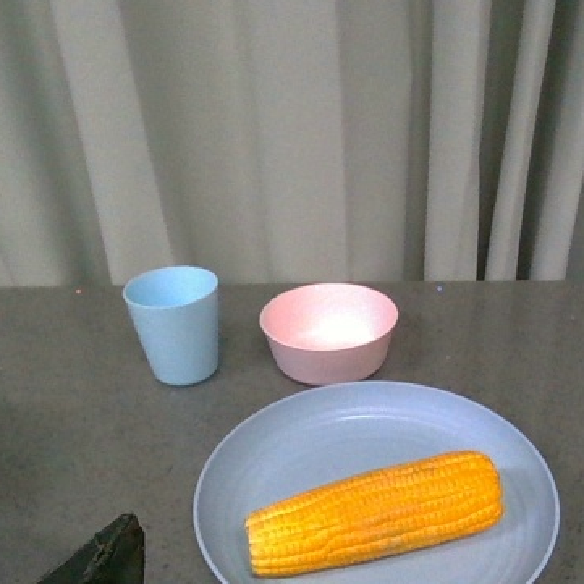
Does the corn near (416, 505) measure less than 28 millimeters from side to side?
nope
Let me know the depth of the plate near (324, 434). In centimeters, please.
It's roughly 47.9 centimeters from the lens.
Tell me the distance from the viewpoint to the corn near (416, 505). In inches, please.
About 14.5 inches from the camera.
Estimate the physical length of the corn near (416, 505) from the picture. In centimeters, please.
I make the corn near (416, 505) about 15.0 centimeters.
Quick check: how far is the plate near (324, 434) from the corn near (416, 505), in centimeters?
Just about 12.8 centimeters.
